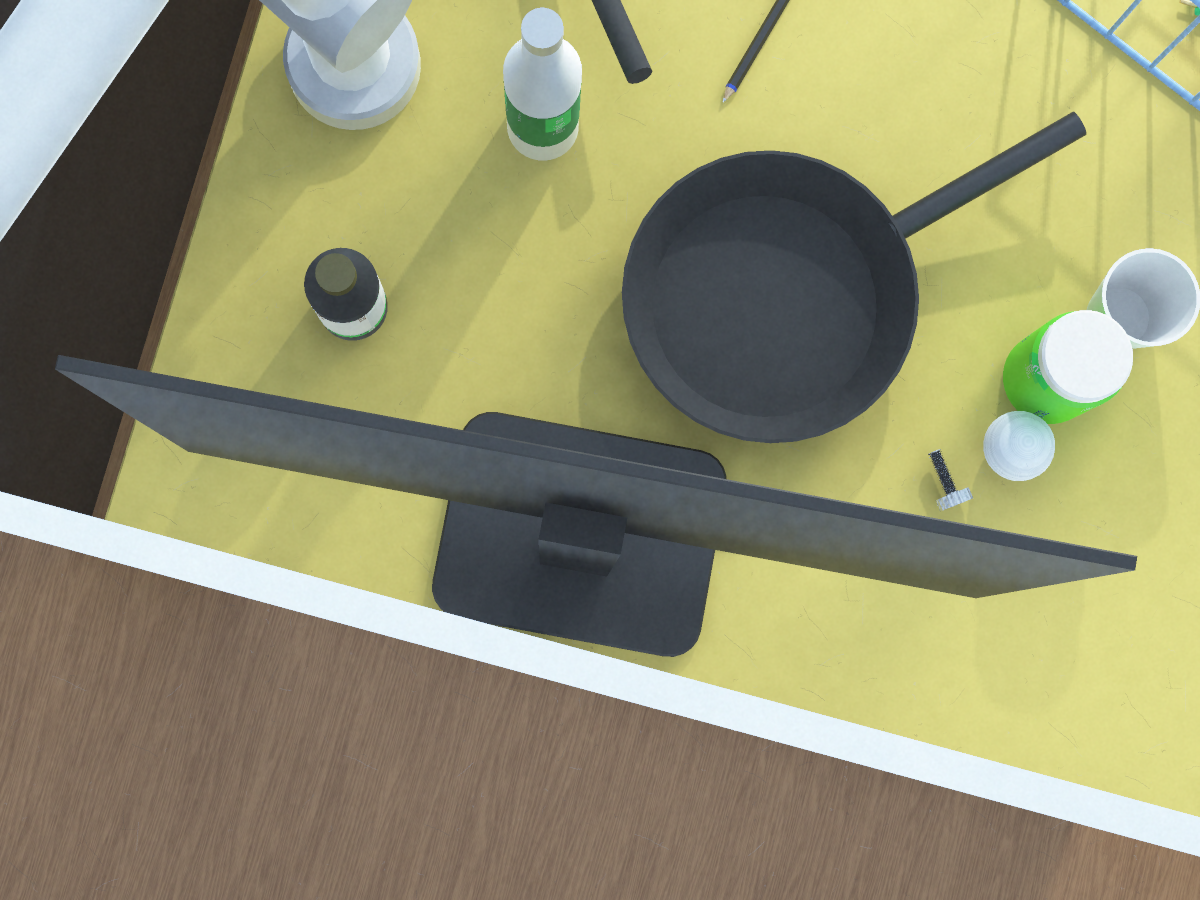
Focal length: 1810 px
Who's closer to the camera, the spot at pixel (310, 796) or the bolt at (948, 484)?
the bolt at (948, 484)
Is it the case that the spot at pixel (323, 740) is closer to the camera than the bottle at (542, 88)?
no
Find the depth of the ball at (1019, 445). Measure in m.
1.43 meters
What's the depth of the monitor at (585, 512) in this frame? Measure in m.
1.19 meters
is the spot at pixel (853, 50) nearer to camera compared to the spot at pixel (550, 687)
yes
